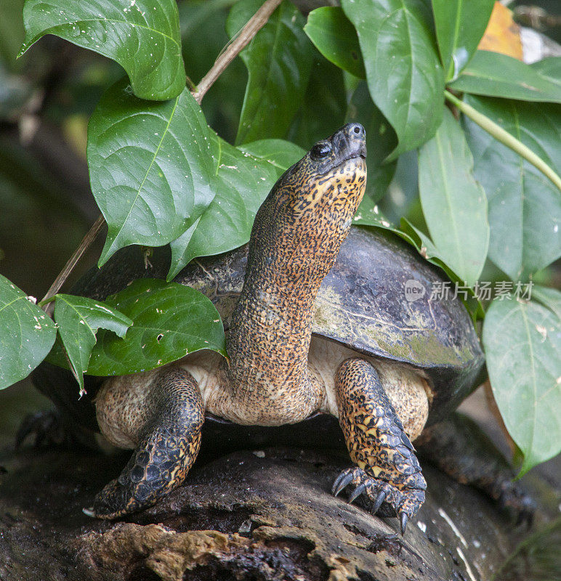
1. Give me the width of the green leaf seen at (150, 166), please. In centimetres, please. Just the number.
5.4
2. For a two-finger grasp, how wide is the turtle, in centimetres? Just the number.
20.5
3. Looking at this photo, what's the depth of the green leaf seen at (150, 166), in centimetres? Just the number.
37.7
